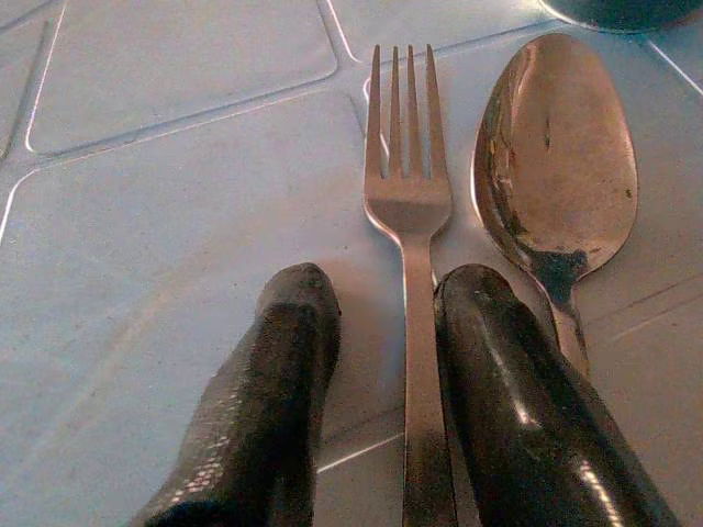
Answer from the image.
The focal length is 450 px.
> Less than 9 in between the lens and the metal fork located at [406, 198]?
Yes
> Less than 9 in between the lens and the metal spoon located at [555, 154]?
Yes
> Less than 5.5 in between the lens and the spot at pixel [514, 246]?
Yes
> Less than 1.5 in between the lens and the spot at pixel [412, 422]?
No
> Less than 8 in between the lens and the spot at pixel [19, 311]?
Yes
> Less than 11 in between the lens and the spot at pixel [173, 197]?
Yes
